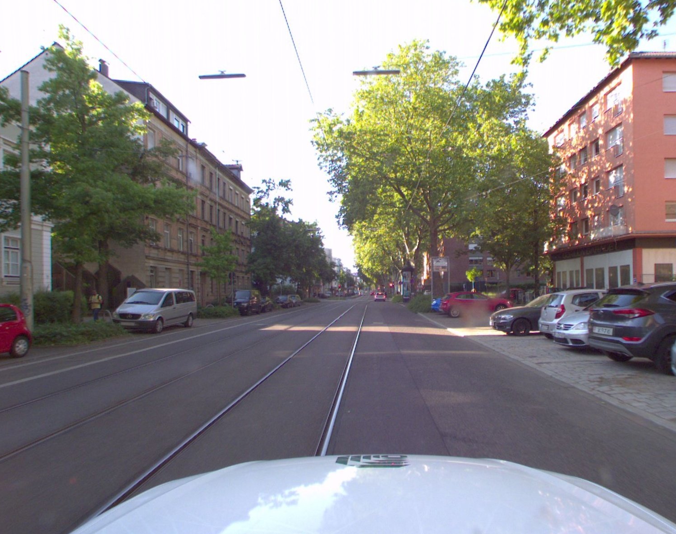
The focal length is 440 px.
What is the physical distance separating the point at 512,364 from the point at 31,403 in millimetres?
8575

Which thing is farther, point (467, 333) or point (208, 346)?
point (467, 333)

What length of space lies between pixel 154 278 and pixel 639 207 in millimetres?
34085

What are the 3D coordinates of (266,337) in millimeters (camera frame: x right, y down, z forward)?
(-2426, 2441, 15325)

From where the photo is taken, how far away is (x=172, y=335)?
17842mm

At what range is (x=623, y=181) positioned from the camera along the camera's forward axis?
95.3ft

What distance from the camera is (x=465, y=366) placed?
883 cm

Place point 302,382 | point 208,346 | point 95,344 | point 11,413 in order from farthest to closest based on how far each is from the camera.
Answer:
point 95,344, point 208,346, point 302,382, point 11,413

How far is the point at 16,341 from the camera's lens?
481 inches

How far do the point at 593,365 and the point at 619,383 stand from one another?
182 centimetres

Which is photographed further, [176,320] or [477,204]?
[477,204]

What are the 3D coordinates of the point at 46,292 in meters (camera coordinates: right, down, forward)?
(-13.06, 1.20, 20.64)

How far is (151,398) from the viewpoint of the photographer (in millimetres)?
6600

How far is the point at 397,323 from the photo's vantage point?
69.6 feet

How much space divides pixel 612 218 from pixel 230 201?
38148mm

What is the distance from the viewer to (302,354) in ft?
35.1

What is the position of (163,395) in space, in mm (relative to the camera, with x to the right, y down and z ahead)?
(-2627, 1946, 6783)

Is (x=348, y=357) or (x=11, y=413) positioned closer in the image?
(x=11, y=413)

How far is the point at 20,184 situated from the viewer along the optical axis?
16066mm

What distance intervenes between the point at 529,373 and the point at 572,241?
3267 centimetres

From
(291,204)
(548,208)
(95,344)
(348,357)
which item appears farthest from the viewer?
(291,204)

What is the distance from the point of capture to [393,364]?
29.5 ft

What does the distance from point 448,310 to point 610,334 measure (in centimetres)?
1775
